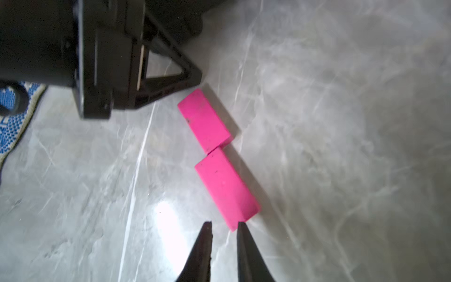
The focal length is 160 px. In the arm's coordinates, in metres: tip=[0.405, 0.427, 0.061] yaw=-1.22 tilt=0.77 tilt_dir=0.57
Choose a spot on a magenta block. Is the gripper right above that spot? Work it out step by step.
Magenta block: pixel (237, 204)
Going straight down, the gripper lands at: (233, 221)
Gap right in the image ≈ 0.003 m
Gap up in the image ≈ 0.012 m
Image right, in the arm's axes = (cos(yaw), sin(yaw)) = (cos(-1.22), sin(-1.22)) = (0.344, -0.939)
Image up, in the arm's axes = (-sin(yaw), cos(yaw)) = (0.939, 0.344)
Move = gap right × image right + gap up × image up = 0.003 × (0.344, -0.939) + 0.012 × (0.939, 0.344) = (0.012, 0.001) m
New position = tip + move = (0.405, 0.427) + (0.012, 0.001) = (0.417, 0.428) m
Length of the move = √(0.012² + 0.001²) = 0.012 m
Lined up (within 0.02 m)? 0.012 < 0.02, so yes
